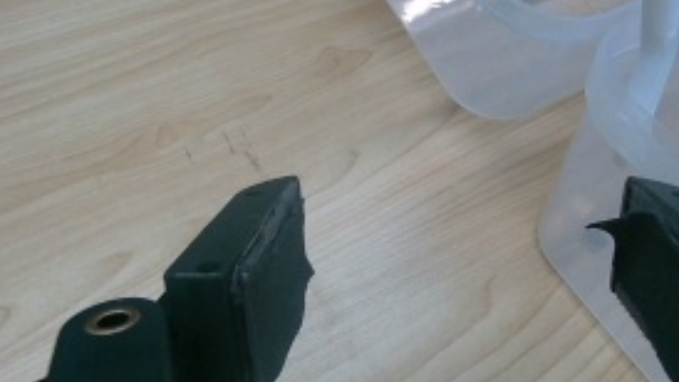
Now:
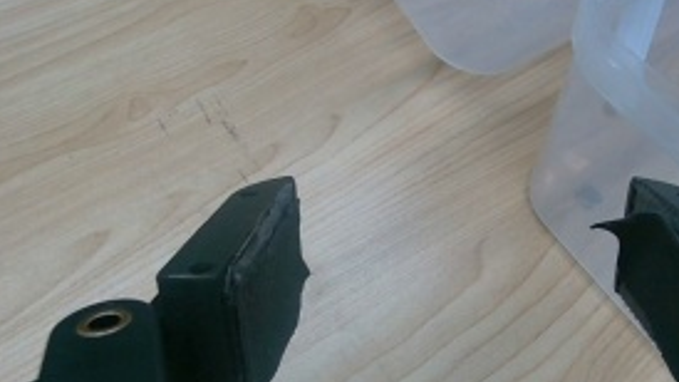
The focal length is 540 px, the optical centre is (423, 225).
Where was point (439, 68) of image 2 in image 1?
[455, 111]
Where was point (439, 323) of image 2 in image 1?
[447, 357]
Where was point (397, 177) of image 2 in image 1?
[411, 213]
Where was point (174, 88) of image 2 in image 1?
[201, 118]
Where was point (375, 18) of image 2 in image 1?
[395, 62]
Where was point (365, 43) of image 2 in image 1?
[385, 84]
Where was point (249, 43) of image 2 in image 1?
[274, 79]
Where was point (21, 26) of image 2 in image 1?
[60, 54]
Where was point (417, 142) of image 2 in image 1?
[431, 181]
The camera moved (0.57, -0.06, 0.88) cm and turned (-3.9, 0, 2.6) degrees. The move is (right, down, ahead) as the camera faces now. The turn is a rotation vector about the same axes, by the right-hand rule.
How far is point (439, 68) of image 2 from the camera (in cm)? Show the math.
Match in image 1: (455, 111)
Lens distortion: small
Corrected for the turn = (455, 111) rotated by (3.9, 0, -2.6) degrees = (449, 71)
Shift in x = 449 - 439 = 10 px
Pixels from centre = 449 - 423 = 26 px
Depth = (focal length · move right - pixels from centre · move ahead) / shift = (540 · 0.57 - 26 · 0.88) / 10 = (307.8 - 22.88) / 10 = 284.92 / 10 = 28.5 cm
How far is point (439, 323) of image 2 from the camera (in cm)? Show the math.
Match in image 1: (447, 357)
Lens distortion: small
Corrected for the turn = (447, 357) rotated by (3.9, 0, -2.6) degrees = (452, 317)
Shift in x = 452 - 439 = 13 px
Pixels from centre = 452 - 423 = 29 px
Depth = (focal length · move right - pixels from centre · move ahead) / shift = (540 · 0.57 - 29 · 0.88) / 13 = (307.8 - 25.52) / 13 = 282.28 / 13 = 21.7 cm
